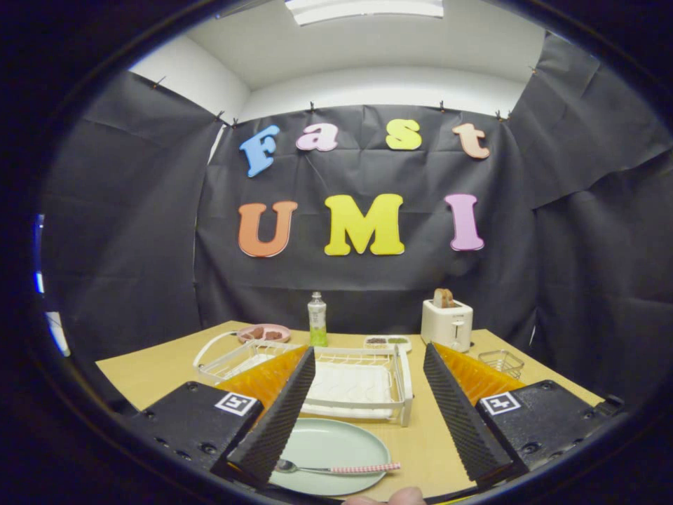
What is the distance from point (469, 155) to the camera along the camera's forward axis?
2.889 feet

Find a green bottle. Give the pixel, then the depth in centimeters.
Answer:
(317, 320), 71.9 centimeters

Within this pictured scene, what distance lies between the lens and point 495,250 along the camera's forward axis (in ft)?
2.757

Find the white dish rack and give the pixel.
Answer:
(401,381)

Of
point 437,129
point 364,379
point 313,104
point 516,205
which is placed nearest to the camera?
point 364,379

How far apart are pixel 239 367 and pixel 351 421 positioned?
1.165 feet

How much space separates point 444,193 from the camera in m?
0.912

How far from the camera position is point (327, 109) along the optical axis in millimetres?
1067

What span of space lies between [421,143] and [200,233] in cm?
126.2

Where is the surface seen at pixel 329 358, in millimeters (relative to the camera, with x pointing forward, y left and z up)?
(579, 32, -345)

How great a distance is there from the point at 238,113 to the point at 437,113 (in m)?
1.330

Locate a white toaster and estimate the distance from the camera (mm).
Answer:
[446, 323], 558 mm

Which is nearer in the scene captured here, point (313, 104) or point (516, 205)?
point (516, 205)

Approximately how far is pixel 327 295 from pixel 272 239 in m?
0.395

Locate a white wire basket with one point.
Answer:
[234,354]

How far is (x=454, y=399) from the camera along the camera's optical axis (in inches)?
2.71

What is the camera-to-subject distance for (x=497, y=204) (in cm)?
84.3

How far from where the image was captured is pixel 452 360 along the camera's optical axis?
10.5 centimetres

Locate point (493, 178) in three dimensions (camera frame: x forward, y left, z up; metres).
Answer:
(0.828, -0.725, 0.420)

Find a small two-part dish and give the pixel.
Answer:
[388, 342]

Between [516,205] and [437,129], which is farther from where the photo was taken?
[437,129]

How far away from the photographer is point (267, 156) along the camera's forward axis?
1.101 meters

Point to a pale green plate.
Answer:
(331, 444)
